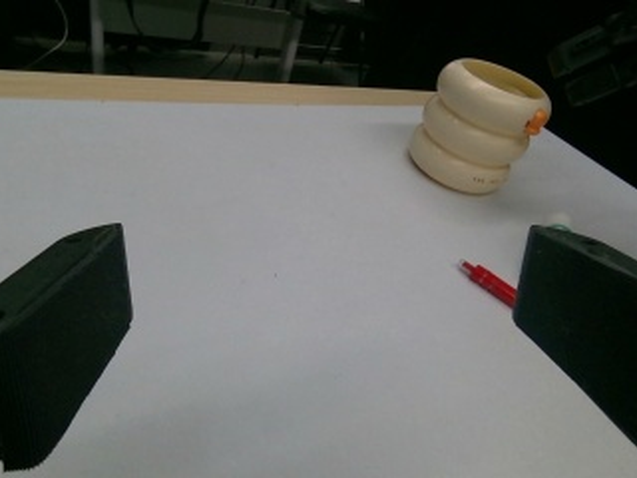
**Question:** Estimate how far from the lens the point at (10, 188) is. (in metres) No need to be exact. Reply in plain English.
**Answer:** The point at (10, 188) appears at a camera distance of 0.26 m.

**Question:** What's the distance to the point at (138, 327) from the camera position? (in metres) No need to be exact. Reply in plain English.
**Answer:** In this image, the depth of the point at (138, 327) is roughly 0.22 m.

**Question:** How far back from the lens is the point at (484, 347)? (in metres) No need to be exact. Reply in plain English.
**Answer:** The estimated depth of the point at (484, 347) from the camera is 0.28 m.

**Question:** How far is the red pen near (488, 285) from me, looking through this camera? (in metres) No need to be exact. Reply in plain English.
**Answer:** The camera is separated from the red pen near (488, 285) by 0.32 m.

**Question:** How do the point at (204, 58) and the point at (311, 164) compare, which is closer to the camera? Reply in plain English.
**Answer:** Of the point at (204, 58) and the point at (311, 164), nearest the camera position is the point at (311, 164).

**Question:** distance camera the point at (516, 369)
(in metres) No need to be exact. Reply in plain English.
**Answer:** The point at (516, 369) sits 0.27 m from the camera.

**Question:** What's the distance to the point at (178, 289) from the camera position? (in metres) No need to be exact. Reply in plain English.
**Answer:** The camera sees the point at (178, 289) at a depth of 0.24 m.

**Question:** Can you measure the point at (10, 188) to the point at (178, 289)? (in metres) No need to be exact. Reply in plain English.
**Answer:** Taking depth into account, the point at (10, 188) and the point at (178, 289) are 0.13 m apart.

